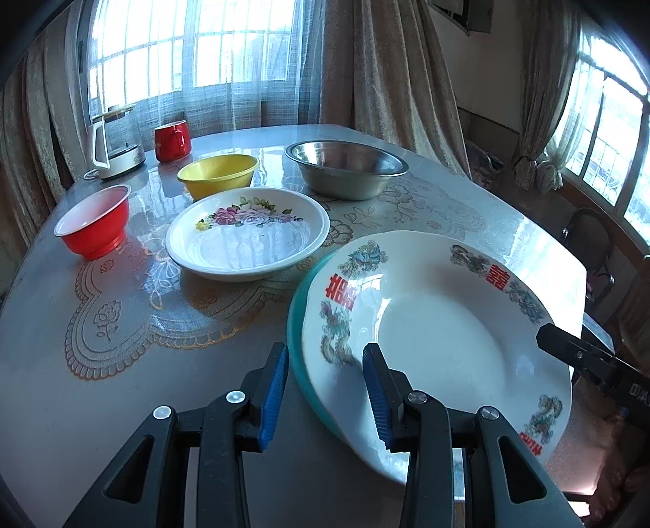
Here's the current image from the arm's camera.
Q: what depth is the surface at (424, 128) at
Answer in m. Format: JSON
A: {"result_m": 1.05}
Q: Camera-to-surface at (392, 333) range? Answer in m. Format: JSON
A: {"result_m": 0.16}
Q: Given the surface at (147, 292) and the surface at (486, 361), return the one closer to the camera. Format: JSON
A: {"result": "surface at (486, 361)"}
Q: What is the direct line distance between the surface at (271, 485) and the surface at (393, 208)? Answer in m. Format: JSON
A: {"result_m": 0.33}
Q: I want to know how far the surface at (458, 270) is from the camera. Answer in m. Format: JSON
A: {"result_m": 0.19}
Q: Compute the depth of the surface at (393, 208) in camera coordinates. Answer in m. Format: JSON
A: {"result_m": 0.32}
